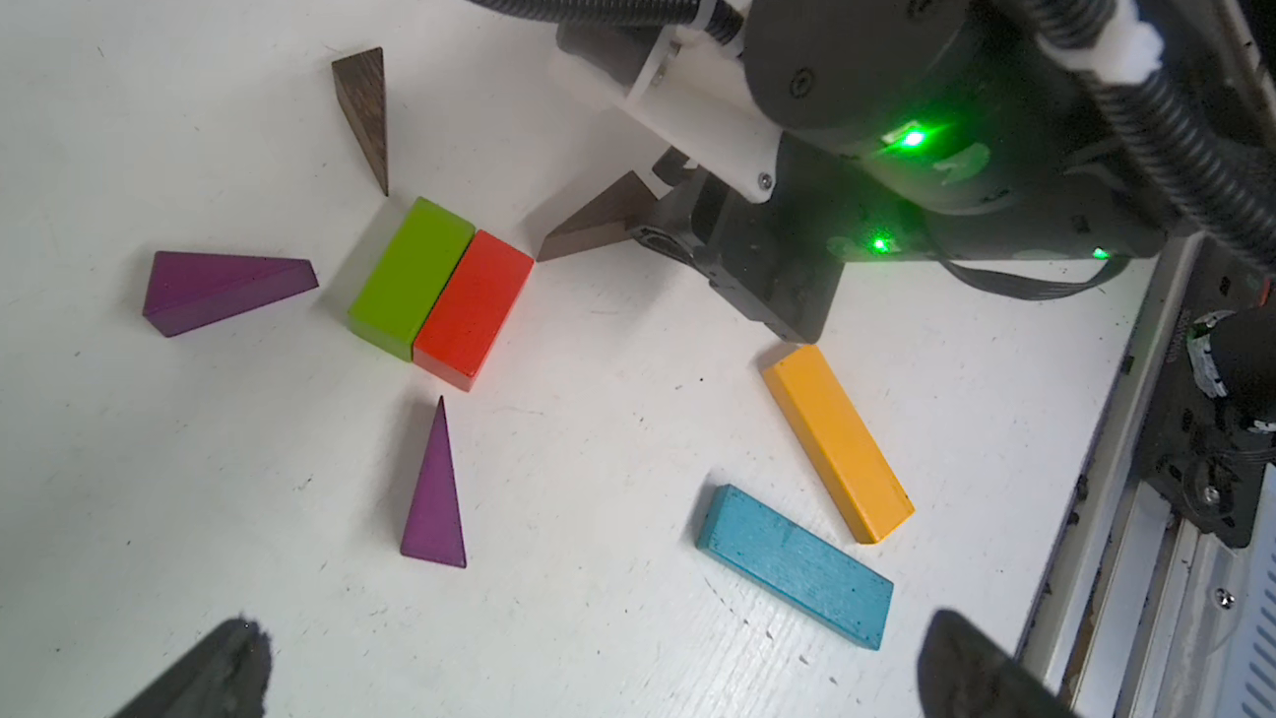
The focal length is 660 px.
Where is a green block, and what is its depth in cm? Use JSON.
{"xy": [406, 284], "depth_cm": 28.6}
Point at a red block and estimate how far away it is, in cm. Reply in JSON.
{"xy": [491, 275], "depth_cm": 29.7}
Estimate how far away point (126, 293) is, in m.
0.286
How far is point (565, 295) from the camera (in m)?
0.333
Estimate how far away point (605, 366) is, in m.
0.325
